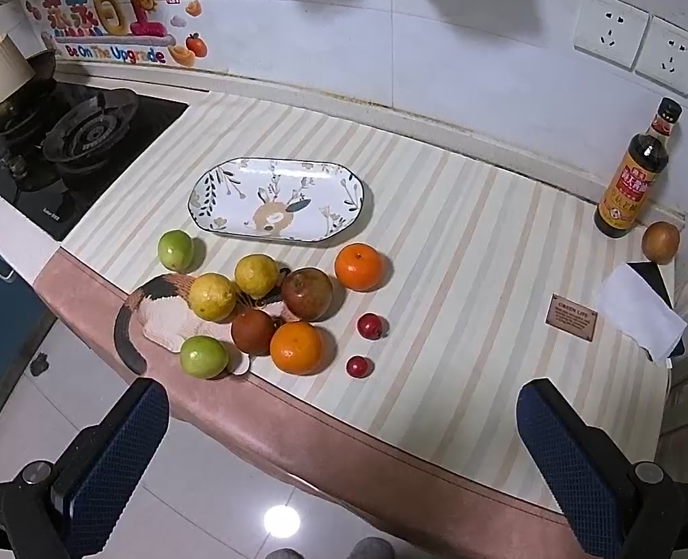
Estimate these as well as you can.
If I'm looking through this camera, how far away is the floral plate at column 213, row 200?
The camera is 64.5 cm from the floral plate at column 213, row 200.
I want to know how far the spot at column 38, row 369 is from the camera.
Somewhere near 131.9 cm.
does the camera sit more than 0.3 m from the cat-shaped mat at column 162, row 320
yes
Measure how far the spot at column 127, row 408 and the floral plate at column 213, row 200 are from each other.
They're about 59.1 cm apart.
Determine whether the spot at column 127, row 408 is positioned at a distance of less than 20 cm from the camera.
yes
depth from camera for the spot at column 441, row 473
Around 42.7 cm.
